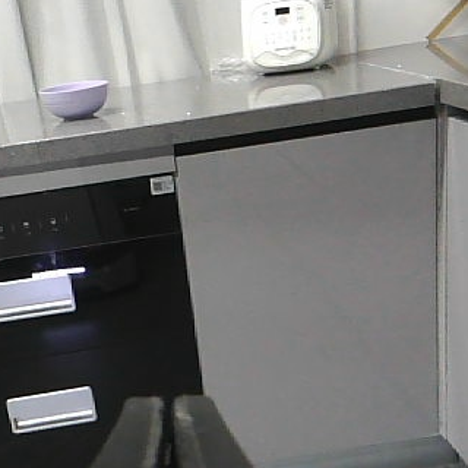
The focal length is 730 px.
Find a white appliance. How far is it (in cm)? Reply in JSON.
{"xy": [274, 40], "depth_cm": 154.4}
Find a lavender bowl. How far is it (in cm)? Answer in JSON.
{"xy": [72, 101], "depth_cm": 135.3}
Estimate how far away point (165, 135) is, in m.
1.215
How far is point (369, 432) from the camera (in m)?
1.499
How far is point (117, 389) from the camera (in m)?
1.379
